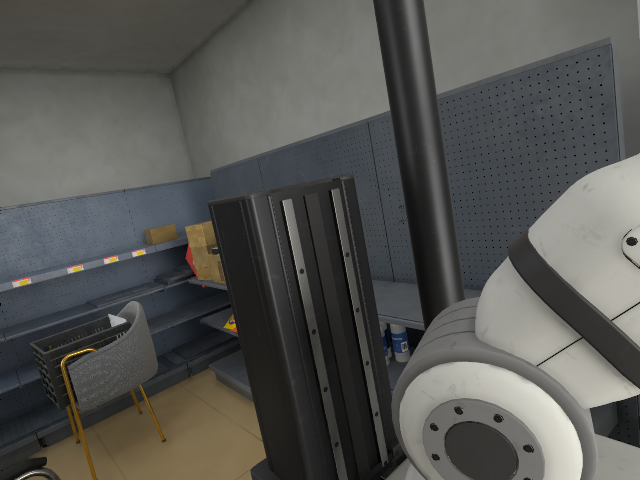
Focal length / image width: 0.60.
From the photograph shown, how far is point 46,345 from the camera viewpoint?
2196 mm

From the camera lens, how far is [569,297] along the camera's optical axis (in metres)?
0.199

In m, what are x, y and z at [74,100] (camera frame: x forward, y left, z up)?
(3.857, 2.409, 1.369)

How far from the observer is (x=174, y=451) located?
2.161 meters

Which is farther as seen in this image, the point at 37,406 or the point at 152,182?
the point at 152,182

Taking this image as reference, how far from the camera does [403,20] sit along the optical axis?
0.402 m

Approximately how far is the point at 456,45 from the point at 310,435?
2178mm

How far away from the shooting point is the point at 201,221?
3541mm

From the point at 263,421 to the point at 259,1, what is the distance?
338.1cm

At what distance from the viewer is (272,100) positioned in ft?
10.653

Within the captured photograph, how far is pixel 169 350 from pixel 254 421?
1.377 m

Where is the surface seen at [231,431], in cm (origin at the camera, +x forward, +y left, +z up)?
(224.4, 50.5, -109.3)

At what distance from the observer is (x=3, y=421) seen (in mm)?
2612

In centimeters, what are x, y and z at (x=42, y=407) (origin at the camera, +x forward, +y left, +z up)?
(270.7, 191.1, -115.3)

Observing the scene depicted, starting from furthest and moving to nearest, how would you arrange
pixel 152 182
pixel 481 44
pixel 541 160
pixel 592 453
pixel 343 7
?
pixel 152 182
pixel 343 7
pixel 481 44
pixel 541 160
pixel 592 453

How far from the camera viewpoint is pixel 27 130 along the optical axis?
3.608 metres

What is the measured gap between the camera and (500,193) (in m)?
1.319

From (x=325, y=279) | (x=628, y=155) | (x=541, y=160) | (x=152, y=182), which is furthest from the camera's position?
(x=152, y=182)

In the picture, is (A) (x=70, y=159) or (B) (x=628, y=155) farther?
(A) (x=70, y=159)

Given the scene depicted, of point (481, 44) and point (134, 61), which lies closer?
point (481, 44)

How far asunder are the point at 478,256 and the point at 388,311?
386 millimetres

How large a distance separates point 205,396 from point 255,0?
118.49 inches

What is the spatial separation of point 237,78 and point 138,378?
2614 mm
